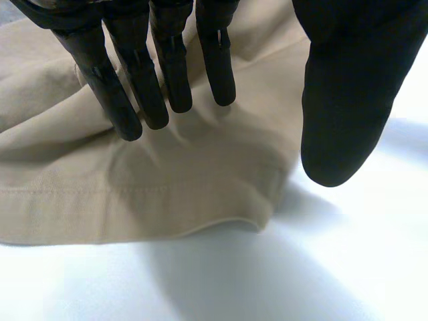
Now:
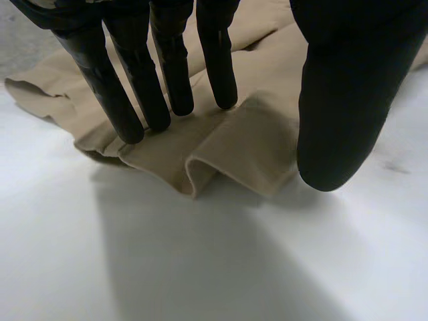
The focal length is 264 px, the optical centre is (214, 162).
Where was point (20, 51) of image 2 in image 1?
out of view
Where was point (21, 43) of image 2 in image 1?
out of view
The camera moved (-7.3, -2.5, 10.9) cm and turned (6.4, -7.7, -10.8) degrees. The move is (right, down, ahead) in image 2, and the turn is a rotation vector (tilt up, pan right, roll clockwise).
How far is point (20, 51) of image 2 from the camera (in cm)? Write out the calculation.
Same point in image 1: out of view, so can't triangulate
Depth ≈ 55.9 cm
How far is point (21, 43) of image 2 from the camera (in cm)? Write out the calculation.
Same point in image 1: out of view, so can't triangulate
Depth ≈ 55.4 cm
